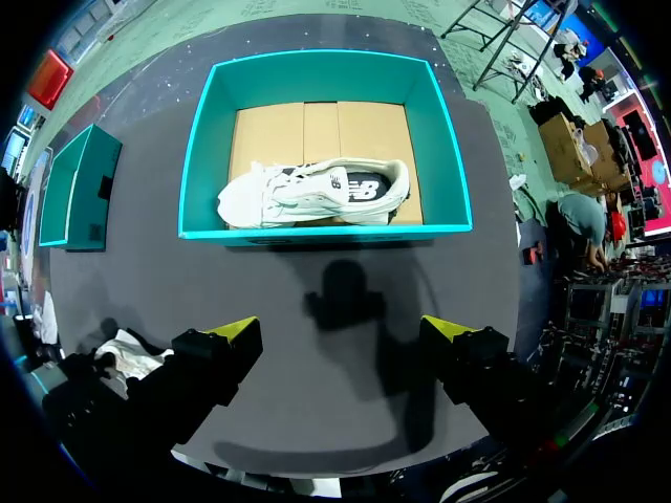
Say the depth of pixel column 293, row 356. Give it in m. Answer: Its depth is about 0.348 m.
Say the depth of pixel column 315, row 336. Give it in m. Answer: Its depth is about 0.355 m.
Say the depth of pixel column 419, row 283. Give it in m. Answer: Its depth is about 0.378 m.
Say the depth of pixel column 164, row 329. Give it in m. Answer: Its depth is about 0.328 m.
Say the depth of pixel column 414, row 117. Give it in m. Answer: Its depth is about 0.362 m.
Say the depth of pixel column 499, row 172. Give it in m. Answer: Its depth is about 0.420 m.
